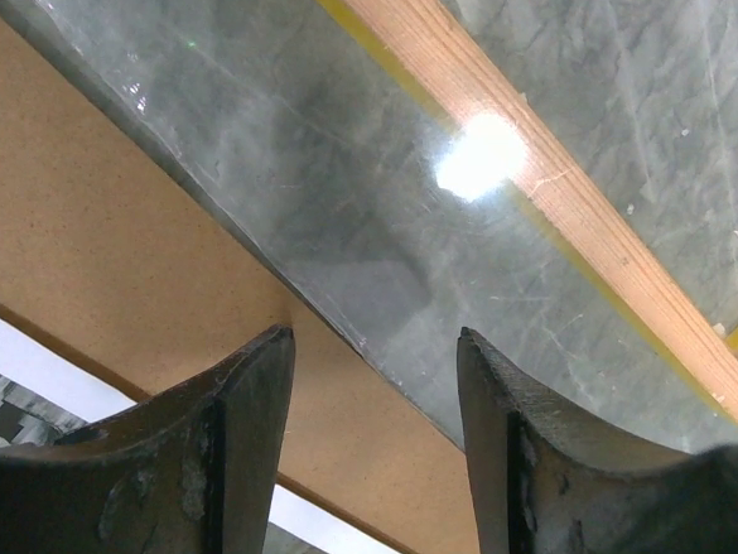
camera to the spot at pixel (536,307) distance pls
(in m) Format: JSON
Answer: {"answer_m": 0.177}
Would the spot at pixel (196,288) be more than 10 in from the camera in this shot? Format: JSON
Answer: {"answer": false}
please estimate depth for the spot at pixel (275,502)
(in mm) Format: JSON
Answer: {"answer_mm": 175}
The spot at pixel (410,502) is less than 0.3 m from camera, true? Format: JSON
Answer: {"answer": true}
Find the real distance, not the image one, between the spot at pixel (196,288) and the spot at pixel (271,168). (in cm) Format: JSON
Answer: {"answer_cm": 3.7}
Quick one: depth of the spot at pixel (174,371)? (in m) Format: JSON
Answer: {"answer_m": 0.153}
